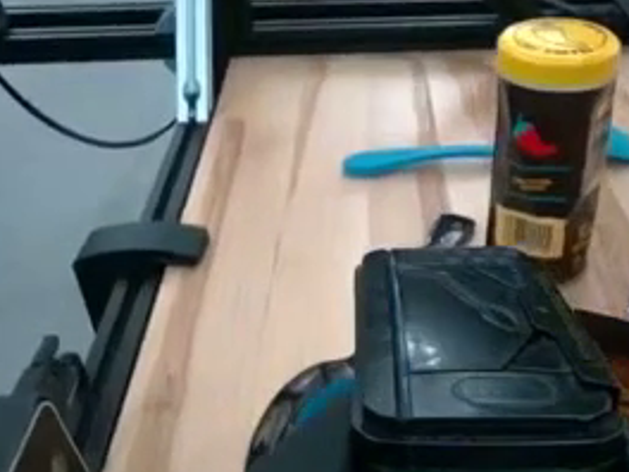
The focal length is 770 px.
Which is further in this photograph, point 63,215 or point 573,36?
point 63,215

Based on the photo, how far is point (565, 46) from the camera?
295 millimetres

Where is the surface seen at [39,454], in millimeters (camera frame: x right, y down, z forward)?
(-80, 64, 232)

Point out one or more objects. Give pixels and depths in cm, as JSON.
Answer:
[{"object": "black pepper tin", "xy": [480, 470], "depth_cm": 8.0}]

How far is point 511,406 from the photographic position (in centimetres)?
8.2

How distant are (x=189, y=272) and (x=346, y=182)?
0.109 meters

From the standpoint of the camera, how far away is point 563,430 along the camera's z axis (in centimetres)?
8.0

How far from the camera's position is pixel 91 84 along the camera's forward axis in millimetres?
2603

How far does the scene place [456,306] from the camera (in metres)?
0.104

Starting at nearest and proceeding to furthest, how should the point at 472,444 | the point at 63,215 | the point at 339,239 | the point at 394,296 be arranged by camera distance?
the point at 472,444
the point at 394,296
the point at 339,239
the point at 63,215

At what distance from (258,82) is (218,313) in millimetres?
256

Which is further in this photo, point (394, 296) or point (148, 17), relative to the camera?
point (148, 17)

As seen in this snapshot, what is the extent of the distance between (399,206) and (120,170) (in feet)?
6.224

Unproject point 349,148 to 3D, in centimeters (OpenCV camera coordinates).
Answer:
(2.2, -5.2, 47.3)

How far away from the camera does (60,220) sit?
202.4 centimetres

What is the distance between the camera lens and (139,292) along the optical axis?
14.54 inches

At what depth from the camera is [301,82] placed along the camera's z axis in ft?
1.835
